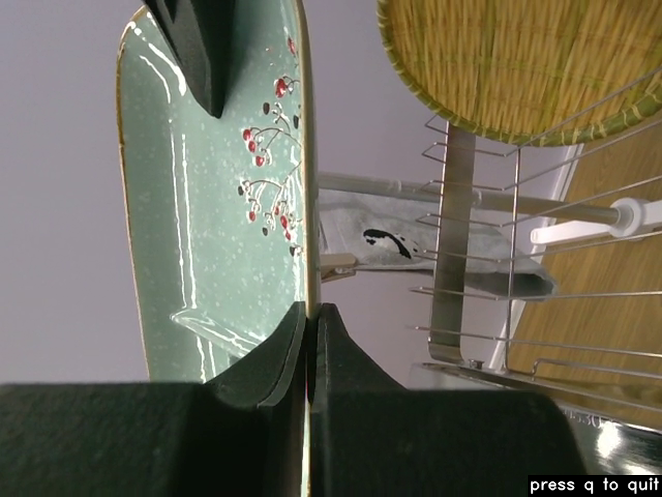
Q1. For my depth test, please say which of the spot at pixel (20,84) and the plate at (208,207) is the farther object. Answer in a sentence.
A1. Of the spot at pixel (20,84) and the plate at (208,207), the one sitting further away is the spot at pixel (20,84).

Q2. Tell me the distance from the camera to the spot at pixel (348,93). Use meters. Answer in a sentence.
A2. Judging by eye, the spot at pixel (348,93) is 0.648 metres from the camera.

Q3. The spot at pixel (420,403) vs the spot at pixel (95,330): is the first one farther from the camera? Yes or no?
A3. no

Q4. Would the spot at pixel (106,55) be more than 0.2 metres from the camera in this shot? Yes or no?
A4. yes

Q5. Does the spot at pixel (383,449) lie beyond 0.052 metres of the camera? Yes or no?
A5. no

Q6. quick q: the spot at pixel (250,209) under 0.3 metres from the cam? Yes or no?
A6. yes

